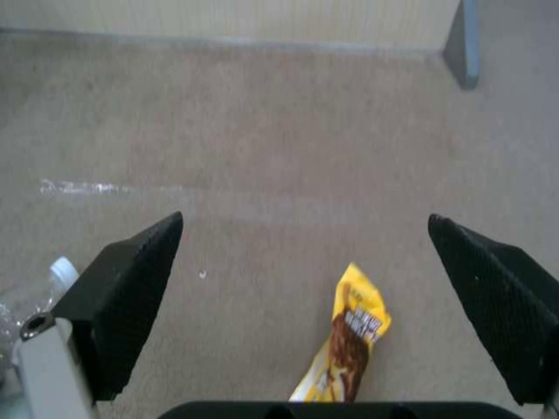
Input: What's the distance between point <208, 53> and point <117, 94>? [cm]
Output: About 21.0 centimeters, straight-line.
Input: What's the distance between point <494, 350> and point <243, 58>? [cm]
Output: About 66.3 centimeters, straight-line.
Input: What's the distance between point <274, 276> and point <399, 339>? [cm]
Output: About 15.7 centimeters, straight-line.
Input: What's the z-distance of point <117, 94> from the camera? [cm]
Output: Its depth is about 57.9 centimeters.
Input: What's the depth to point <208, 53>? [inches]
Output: 26.4 inches.
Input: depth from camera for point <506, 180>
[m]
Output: Maybe 0.461 meters.
